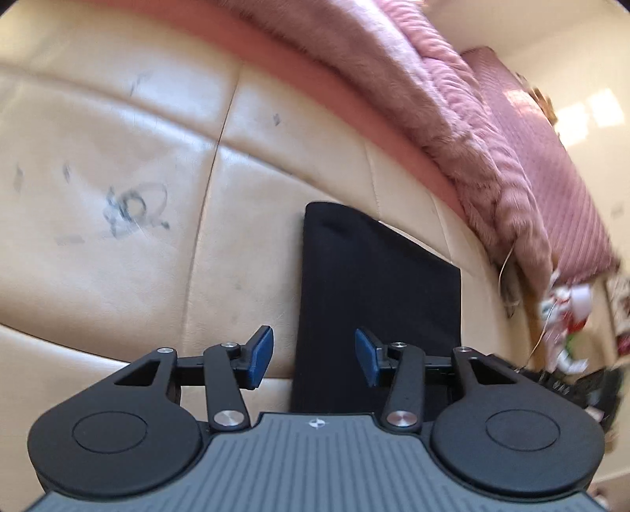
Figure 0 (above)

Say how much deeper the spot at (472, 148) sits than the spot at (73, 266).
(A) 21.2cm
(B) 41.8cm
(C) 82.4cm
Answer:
(B)
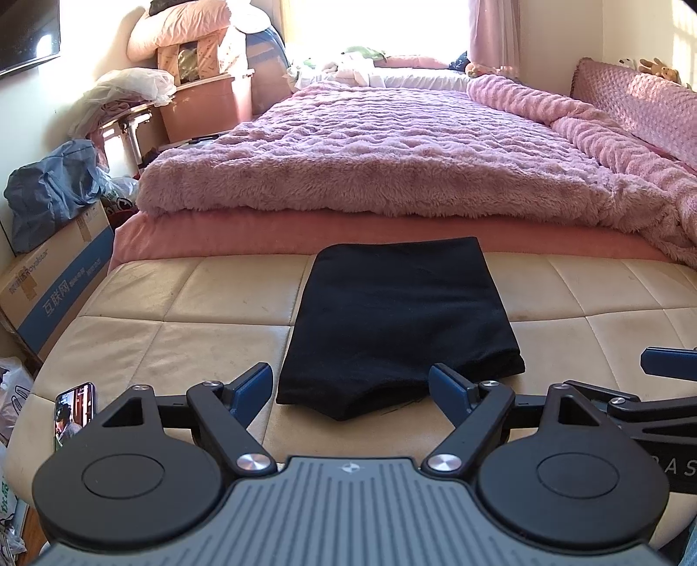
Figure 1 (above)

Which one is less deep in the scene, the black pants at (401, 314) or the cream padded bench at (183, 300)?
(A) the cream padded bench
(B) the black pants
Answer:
(B)
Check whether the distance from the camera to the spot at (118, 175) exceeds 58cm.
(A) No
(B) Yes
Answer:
(B)
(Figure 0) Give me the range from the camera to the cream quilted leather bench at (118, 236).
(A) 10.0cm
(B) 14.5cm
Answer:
(B)
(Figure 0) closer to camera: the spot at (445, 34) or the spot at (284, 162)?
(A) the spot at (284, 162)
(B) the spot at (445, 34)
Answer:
(A)
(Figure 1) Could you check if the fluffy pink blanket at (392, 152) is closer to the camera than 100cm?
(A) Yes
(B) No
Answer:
(A)
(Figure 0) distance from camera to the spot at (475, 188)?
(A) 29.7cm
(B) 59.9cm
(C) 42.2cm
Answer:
(B)
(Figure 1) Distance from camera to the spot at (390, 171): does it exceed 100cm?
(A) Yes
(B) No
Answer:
(B)
